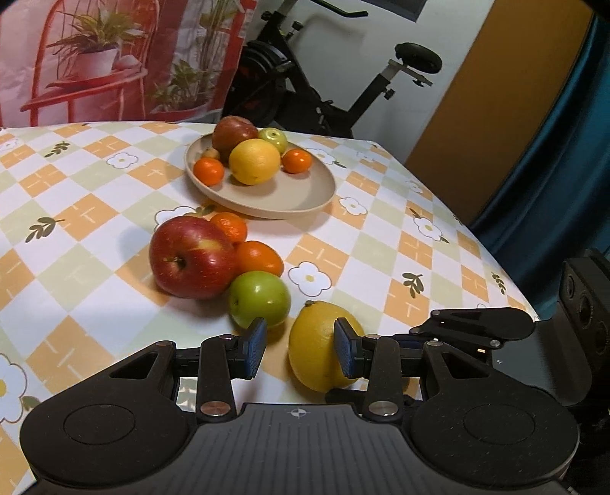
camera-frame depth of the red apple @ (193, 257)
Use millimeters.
Approximately 184 millimeters.
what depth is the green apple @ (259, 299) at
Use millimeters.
I'd say 192 millimeters.
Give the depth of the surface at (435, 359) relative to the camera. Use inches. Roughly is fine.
It's 3 inches away.
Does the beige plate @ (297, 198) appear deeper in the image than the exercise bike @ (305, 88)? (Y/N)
N.
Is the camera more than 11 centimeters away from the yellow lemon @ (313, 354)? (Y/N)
Y.
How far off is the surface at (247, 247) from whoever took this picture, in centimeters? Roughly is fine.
I'd say 23 centimeters.
